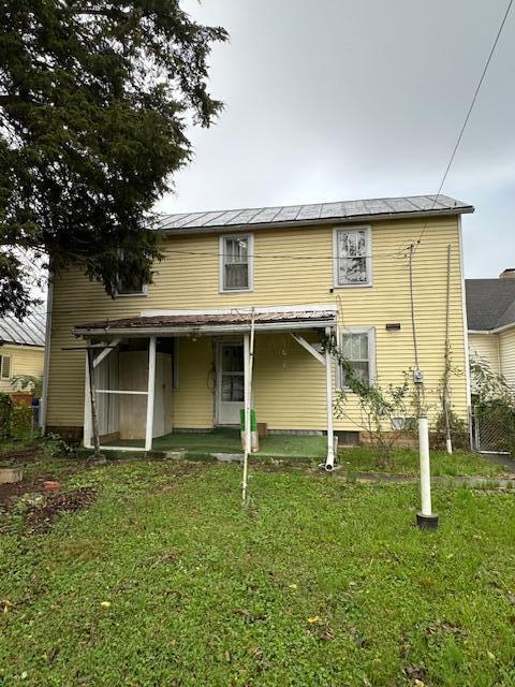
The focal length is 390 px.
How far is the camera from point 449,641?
8.20 feet

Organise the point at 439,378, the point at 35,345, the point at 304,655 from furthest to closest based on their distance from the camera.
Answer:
the point at 35,345 > the point at 439,378 > the point at 304,655

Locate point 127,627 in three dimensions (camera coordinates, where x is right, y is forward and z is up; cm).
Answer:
(-88, 266, -192)

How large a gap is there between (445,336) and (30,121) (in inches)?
355

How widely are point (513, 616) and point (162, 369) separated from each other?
8136 millimetres

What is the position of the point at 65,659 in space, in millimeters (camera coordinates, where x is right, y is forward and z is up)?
(-1157, 2377, -1909)

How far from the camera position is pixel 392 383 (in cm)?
925

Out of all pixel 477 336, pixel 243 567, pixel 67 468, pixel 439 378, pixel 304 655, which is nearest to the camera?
pixel 304 655

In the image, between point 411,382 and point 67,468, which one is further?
point 411,382

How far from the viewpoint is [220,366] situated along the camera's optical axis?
33.9 feet

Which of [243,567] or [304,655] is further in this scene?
[243,567]

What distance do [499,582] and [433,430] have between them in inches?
238

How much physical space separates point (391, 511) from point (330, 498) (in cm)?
85

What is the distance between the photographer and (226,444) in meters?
8.33

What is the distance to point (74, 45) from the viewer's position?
6.36m

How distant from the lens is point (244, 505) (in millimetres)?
5000

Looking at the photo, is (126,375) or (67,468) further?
(126,375)

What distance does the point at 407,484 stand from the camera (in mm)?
5992

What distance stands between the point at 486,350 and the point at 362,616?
15.0 metres

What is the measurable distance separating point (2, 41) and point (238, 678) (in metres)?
7.92

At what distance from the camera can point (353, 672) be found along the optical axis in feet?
7.46

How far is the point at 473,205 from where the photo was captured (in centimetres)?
906

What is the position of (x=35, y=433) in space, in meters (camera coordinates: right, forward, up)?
(-6.68, 11.87, -2.70)
